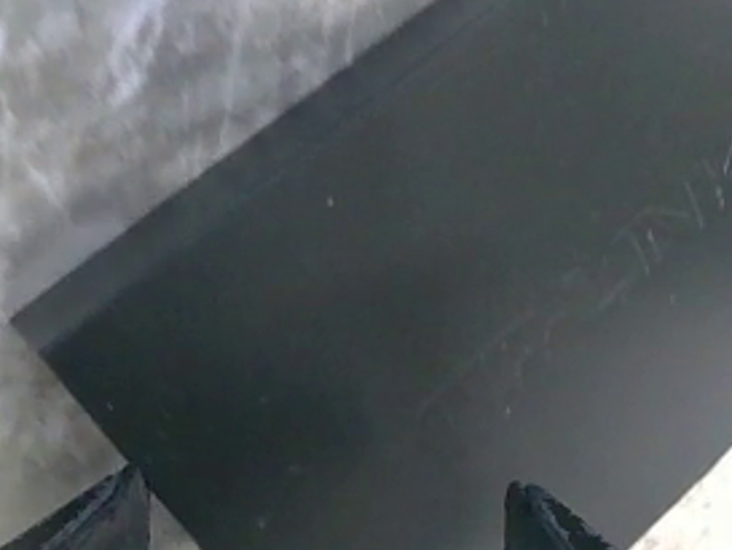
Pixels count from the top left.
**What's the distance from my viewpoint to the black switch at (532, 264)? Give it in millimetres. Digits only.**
171

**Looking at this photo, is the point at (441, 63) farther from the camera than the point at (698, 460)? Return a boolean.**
false

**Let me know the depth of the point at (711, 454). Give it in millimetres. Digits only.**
198

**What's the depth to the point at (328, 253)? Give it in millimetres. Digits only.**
154

